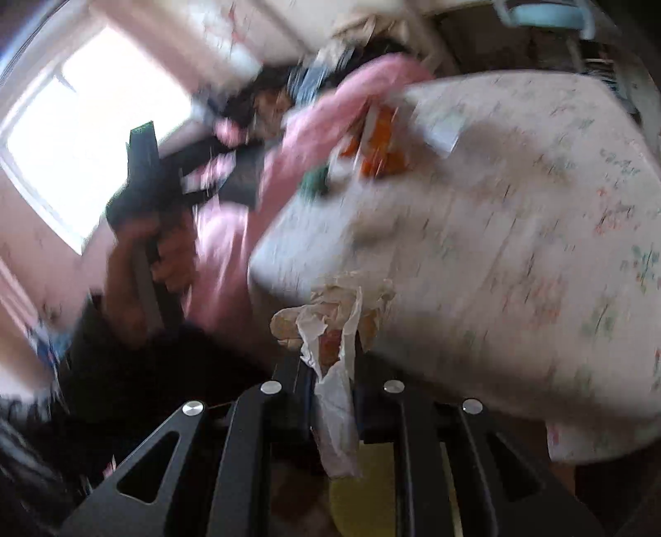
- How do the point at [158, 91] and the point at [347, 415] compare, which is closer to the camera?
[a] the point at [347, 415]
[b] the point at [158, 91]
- a
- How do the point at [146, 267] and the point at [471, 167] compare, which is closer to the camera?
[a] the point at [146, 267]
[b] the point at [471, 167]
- a
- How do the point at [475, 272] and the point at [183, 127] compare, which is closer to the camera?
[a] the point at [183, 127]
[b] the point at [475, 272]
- b
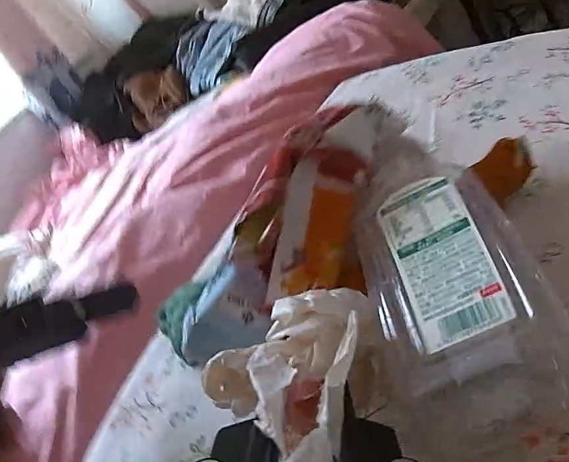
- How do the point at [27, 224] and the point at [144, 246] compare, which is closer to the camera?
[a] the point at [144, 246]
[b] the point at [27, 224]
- a
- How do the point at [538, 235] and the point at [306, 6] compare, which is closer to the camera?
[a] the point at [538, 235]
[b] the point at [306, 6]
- a
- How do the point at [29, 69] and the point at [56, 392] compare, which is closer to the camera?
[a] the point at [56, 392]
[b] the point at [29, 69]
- a
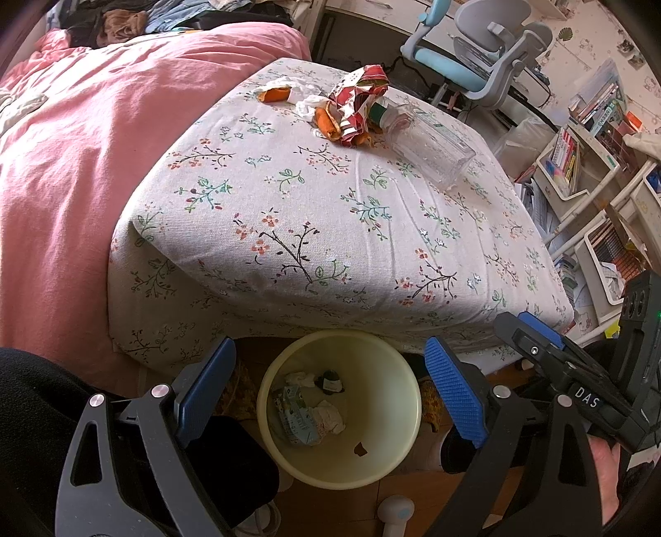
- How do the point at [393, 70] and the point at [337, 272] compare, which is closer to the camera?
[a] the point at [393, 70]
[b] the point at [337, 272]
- b
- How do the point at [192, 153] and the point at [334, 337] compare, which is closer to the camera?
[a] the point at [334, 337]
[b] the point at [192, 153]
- b
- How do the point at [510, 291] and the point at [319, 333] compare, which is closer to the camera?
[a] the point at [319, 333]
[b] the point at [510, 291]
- b
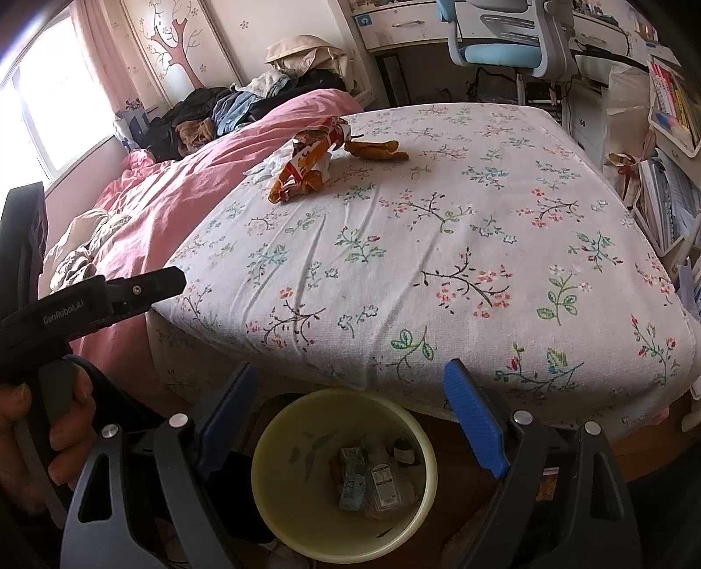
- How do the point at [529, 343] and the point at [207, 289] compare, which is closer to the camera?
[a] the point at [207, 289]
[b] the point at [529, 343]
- b
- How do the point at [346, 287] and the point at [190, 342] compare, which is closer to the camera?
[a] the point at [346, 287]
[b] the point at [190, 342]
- a
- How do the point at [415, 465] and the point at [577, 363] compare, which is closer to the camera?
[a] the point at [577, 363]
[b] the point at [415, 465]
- a
